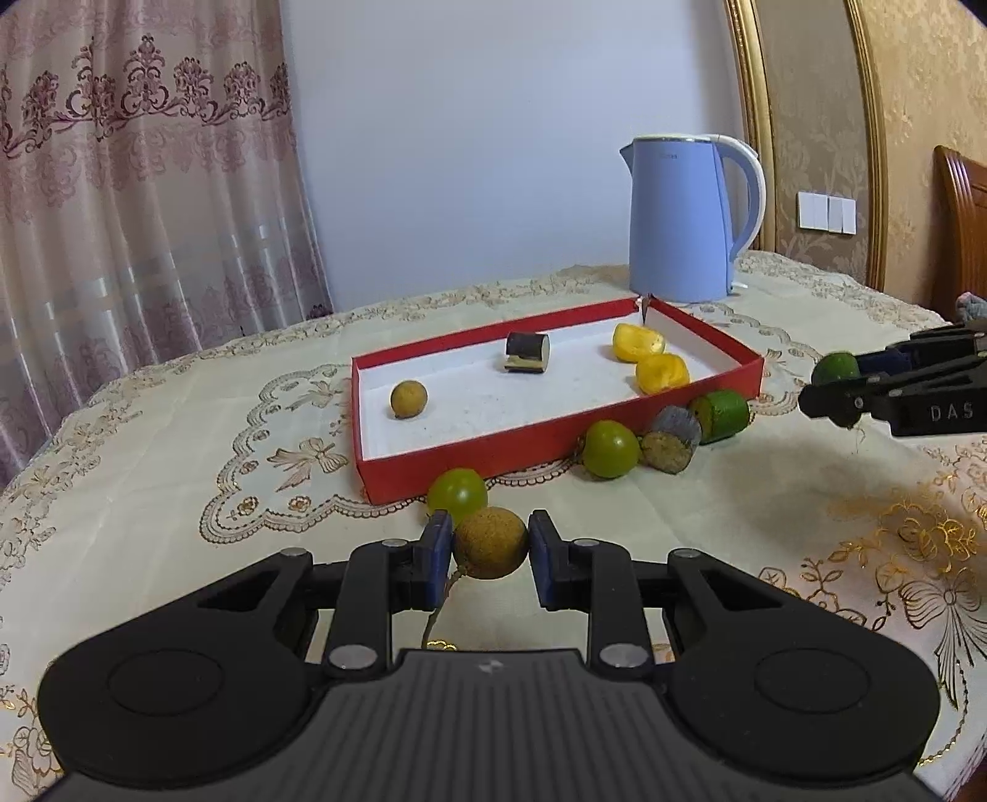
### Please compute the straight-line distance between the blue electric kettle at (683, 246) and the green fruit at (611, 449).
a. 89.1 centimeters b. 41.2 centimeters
b. 41.2 centimeters

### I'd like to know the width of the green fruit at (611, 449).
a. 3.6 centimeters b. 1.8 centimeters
a. 3.6 centimeters

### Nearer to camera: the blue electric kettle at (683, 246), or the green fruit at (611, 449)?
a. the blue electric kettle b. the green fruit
b. the green fruit

